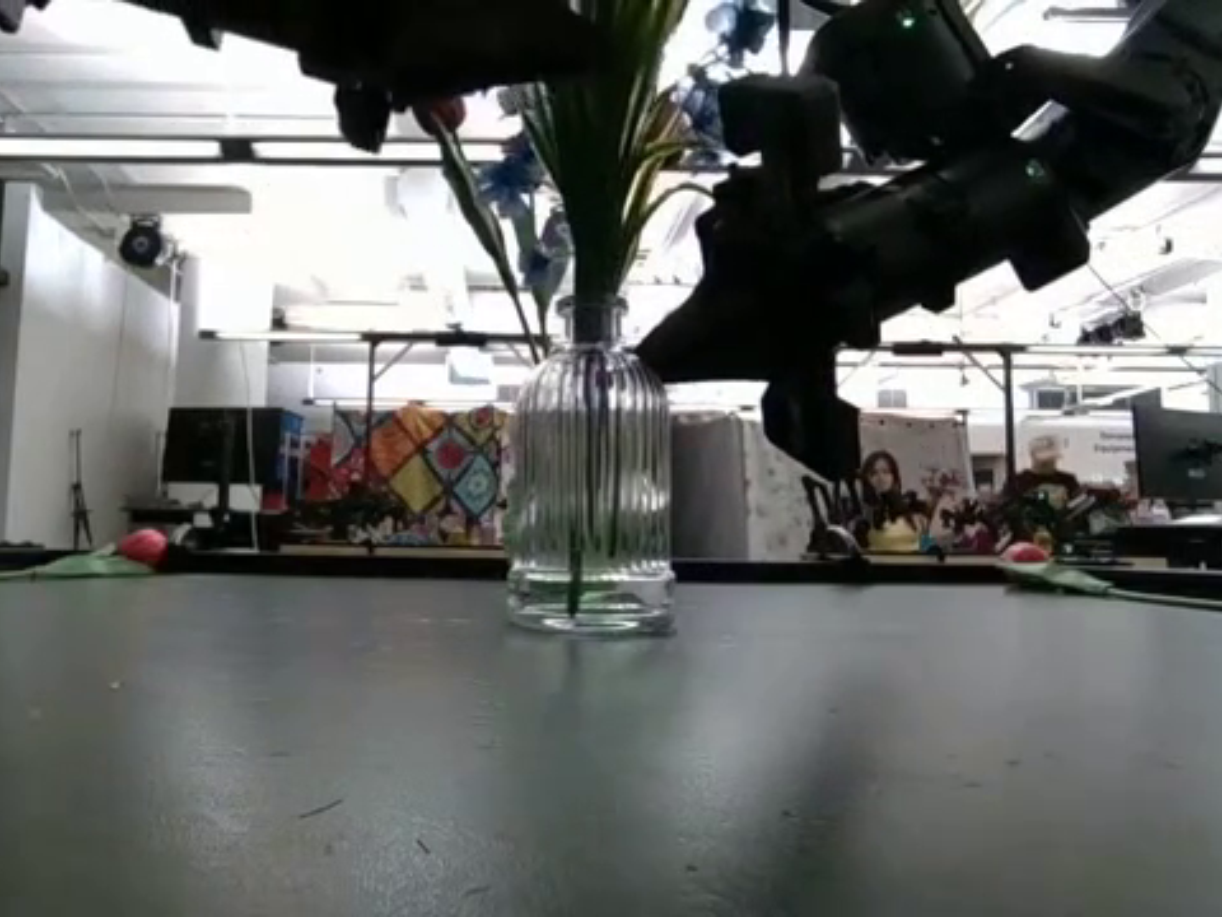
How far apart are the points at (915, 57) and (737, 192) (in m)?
0.09
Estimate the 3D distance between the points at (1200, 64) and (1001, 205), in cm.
10.6
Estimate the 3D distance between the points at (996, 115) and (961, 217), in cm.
6.7
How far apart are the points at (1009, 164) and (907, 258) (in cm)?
6.8
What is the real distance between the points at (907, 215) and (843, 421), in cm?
9.0
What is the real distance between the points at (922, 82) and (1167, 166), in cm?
10.8
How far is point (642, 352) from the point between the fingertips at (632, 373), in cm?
0.9
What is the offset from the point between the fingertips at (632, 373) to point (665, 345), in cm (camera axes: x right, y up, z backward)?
1.3, 1.1, 0.6
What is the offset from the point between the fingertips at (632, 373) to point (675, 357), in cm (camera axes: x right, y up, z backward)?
1.7, 0.5, 0.8
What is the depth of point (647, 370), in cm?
34.5
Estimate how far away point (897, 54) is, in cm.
36.5
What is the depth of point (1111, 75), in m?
0.34
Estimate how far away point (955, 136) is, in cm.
39.4
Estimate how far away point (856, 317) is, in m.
0.35
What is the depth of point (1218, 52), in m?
0.36
